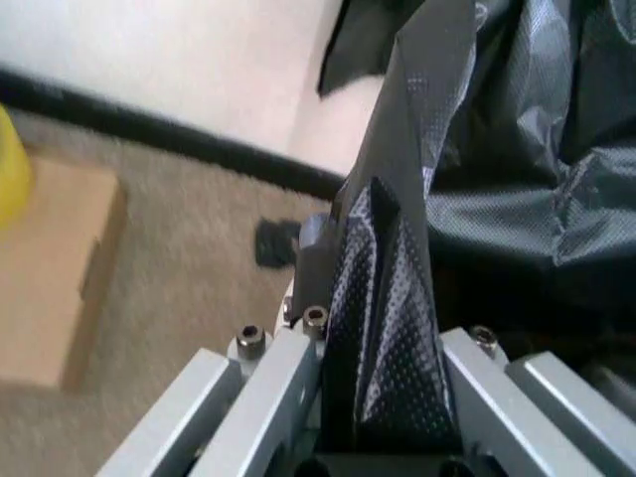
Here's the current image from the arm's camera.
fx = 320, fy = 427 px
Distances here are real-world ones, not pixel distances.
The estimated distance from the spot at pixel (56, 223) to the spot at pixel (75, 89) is 14.9 cm.
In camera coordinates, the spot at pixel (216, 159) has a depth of 48.7 cm.
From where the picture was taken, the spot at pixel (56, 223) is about 33.9 cm away.
